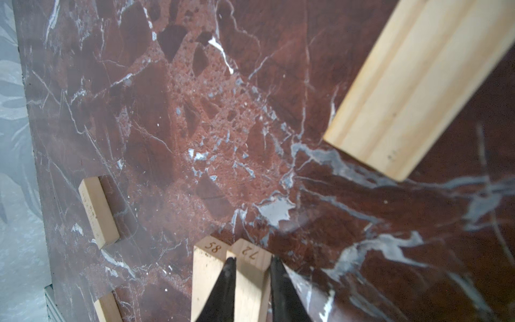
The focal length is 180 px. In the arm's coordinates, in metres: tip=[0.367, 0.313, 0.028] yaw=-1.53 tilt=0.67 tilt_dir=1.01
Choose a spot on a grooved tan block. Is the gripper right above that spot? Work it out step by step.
Grooved tan block: at (106, 234)
Spot straight below the gripper: (253, 261)
Gap right in the image ≈ -0.188 m
Gap up in the image ≈ -0.034 m (measured parallel to the ground, though from here the point appears above the landing spot)
Image right, in the arm's axes = (cos(yaw), sin(yaw)) = (cos(-1.53), sin(-1.53)) = (0.041, -0.999)
Image up, in the arm's axes = (-sin(yaw), cos(yaw)) = (0.999, 0.041)
Move = gap right × image right + gap up × image up = -0.188 × (0.041, -0.999) + (-0.034) × (0.999, 0.041) = (-0.042, 0.186) m
Target = tip + move = (0.367, 0.313) + (-0.042, 0.186) = (0.325, 0.499) m
Length of the move = √((-0.042)² + 0.186²) = 0.191 m
Lined up (within 0.02 m)? 0.191 ≥ 0.02, so no
